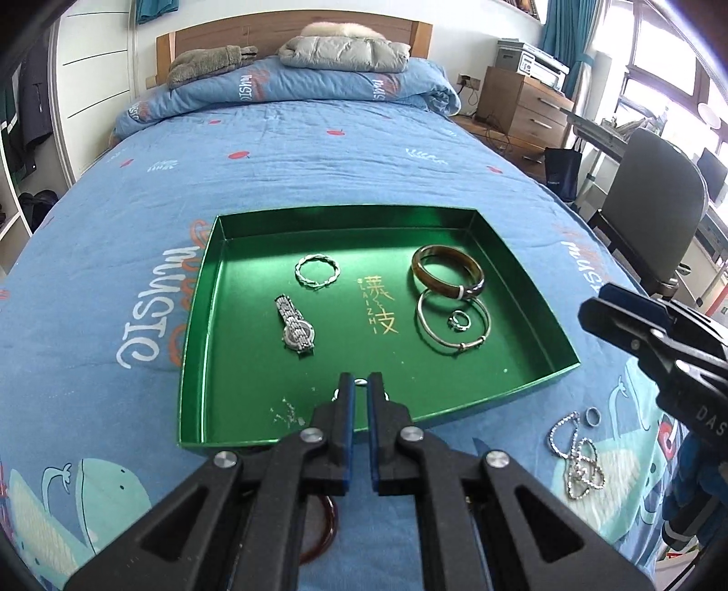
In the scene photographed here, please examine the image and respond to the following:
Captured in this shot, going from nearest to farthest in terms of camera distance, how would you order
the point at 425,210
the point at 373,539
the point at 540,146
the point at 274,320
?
the point at 373,539
the point at 274,320
the point at 425,210
the point at 540,146

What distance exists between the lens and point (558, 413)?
0.606ft

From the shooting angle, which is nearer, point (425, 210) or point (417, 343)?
point (417, 343)

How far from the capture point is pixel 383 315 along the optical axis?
0.755 feet

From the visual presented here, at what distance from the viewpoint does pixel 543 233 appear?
0.375 metres

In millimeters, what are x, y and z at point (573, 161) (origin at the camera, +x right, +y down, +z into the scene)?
(1242, -846, 1104)

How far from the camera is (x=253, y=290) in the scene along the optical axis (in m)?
0.233

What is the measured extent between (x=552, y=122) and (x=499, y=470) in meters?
1.996

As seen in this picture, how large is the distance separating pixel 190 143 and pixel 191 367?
0.651m

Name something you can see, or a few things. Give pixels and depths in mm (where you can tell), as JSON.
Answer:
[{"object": "red-brown bangle", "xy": [328, 529]}, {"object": "brown bangle", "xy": [447, 272]}, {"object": "plain silver bangle", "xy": [453, 325]}, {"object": "silver chain", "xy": [575, 459]}, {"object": "green tray", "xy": [195, 346], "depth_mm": 171}, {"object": "twisted silver bangle", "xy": [317, 271]}]

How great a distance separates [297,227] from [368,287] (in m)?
0.104

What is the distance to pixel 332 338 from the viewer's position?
0.211 m

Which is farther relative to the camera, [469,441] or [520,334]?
[520,334]

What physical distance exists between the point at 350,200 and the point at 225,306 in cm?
22.1

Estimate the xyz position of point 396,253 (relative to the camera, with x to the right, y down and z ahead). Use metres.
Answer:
(0.037, -0.054, 0.282)

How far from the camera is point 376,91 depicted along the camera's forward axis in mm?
909

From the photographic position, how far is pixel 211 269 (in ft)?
0.722

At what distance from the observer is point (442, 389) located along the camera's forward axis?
19.4 cm
